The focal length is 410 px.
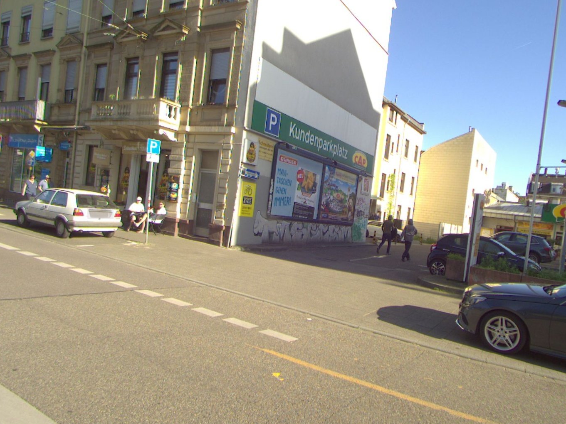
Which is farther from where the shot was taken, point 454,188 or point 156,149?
point 454,188

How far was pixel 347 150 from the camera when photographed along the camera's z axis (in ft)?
69.3

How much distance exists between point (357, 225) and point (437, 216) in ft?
83.7

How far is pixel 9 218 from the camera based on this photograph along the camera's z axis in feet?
55.6

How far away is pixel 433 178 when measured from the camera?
45393 millimetres

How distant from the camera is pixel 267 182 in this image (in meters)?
16.1

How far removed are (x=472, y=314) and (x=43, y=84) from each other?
24434 mm

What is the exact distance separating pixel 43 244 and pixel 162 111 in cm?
634

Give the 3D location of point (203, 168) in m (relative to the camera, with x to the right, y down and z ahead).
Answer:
(-2.99, -1.59, 16.00)

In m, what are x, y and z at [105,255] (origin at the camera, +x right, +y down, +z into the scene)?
(-4.59, 1.10, 11.08)

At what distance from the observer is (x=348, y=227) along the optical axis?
22083 mm

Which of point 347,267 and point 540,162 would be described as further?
point 347,267

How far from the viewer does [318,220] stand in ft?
63.0

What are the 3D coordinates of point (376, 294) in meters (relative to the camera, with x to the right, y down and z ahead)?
(2.17, 1.84, 9.25)

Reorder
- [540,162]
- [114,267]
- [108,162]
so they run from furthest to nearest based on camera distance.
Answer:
[108,162] > [540,162] > [114,267]

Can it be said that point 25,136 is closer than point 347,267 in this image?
No

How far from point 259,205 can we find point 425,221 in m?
34.4

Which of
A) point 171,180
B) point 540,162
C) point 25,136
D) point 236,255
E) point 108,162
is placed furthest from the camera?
point 25,136

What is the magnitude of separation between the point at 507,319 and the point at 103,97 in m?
19.0

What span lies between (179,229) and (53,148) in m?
10.1

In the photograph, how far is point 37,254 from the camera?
9.81 metres

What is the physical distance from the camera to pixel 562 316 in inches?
216

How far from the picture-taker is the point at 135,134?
1660 centimetres
